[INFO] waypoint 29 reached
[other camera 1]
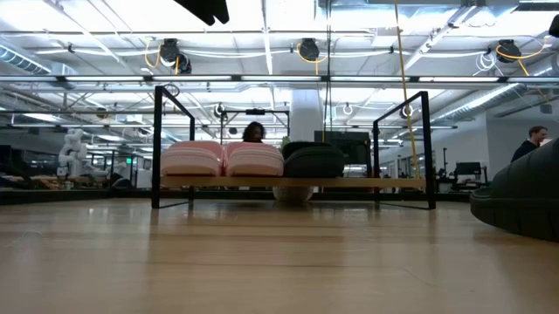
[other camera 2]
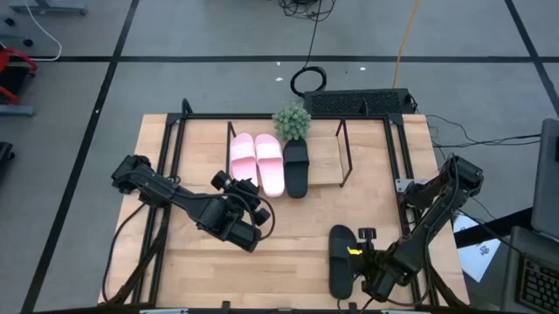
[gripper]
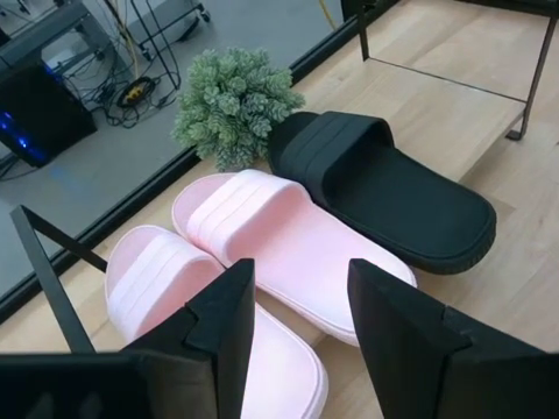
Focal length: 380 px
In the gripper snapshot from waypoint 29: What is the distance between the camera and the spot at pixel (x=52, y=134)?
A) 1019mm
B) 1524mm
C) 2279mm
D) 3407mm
C)
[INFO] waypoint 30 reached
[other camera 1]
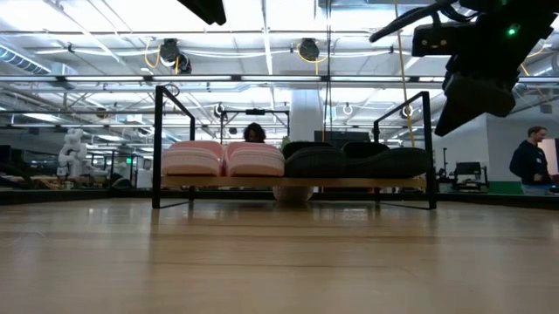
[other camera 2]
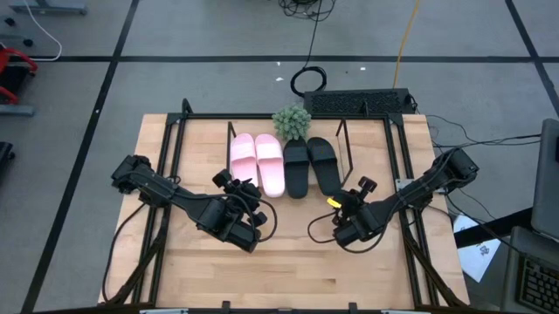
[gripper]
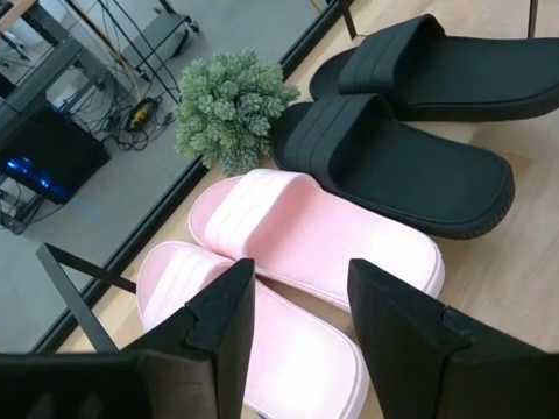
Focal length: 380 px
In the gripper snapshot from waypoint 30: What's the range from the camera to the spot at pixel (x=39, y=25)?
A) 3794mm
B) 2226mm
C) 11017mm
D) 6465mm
B)
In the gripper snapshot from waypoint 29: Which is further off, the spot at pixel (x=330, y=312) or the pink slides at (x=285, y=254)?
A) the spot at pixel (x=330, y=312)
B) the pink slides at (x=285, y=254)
B)
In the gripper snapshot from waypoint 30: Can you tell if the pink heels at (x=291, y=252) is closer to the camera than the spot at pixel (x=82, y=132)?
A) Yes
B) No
A)
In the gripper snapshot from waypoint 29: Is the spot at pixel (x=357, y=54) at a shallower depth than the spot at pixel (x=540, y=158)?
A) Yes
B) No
B)
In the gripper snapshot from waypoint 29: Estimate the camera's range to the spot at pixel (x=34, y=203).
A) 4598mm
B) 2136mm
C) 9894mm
B)
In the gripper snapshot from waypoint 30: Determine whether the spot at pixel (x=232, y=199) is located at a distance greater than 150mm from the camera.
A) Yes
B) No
A)
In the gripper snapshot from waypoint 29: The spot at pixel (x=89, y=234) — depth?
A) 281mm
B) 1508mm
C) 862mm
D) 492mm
D)
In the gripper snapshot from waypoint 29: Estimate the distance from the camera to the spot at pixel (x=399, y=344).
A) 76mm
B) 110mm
A)
